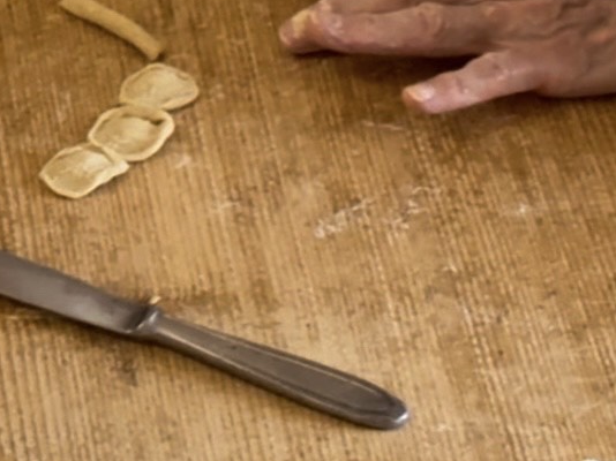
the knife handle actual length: 9cm
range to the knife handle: 72cm
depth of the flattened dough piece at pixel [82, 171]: 77cm
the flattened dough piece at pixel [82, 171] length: 3cm
